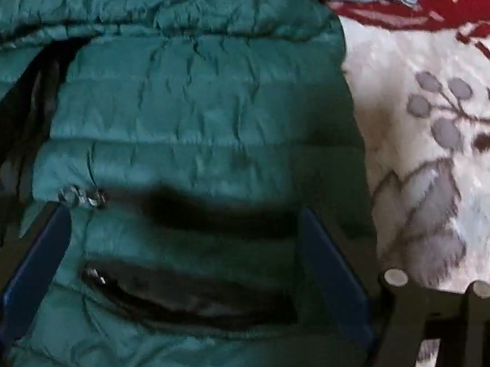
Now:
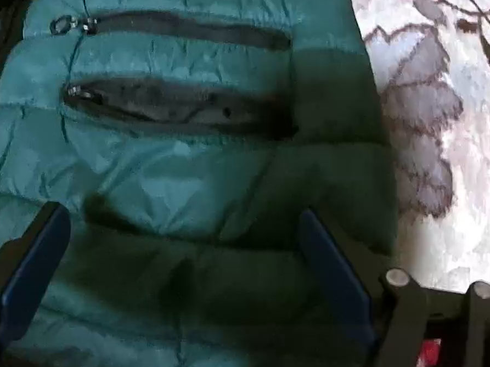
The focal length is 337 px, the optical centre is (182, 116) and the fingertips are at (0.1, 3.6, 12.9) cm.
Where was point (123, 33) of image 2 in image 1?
[132, 213]
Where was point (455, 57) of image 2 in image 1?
[467, 191]
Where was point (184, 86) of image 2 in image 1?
[193, 280]
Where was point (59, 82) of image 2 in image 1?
[76, 259]
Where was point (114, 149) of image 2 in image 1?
[133, 340]
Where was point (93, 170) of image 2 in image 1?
[117, 353]
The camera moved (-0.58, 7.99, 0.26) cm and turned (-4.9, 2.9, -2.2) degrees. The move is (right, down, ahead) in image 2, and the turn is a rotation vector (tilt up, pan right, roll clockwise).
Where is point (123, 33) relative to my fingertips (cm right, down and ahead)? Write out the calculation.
In image 1: (132, 213)
Lens distortion: small
Without the rotation = (132, 213) rotated by (4.9, -2.9, 2.2) degrees = (113, 181)
Shift in y = 181 - 33 = 148 px
Pixels from centre = 181 - 116 = 65 px
Depth = (focal length * move down - pixels from centre * move ahead) / shift = (337 * 7.99 - 65 * 0.26) / 148 = (2692.63 - 16.9) / 148 = 2675.73 / 148 = 18.1 cm
Right of the camera: about -3.2 cm
Down from the camera: about -4.6 cm
Offset = (right, down, depth) - fingertips = (-3.2, -4.6, 18.1) - (0.1, 3.6, 12.9) = (-3.3, -8.2, 5.2) cm
Would closing now pinch that exact spot? no
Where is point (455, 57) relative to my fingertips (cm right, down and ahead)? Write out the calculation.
In image 1: (467, 191)
Lens distortion: too large to triangulate
Depth by eye: about 16.4 cm
Right of the camera: about 17.9 cm
Down from the camera: about -3.8 cm
Offset = (right, down, depth) - fingertips = (17.9, -3.8, 16.4) - (0.1, 3.6, 12.9) = (17.8, -7.4, 3.5) cm
Would closing now pinch that exact spot? no
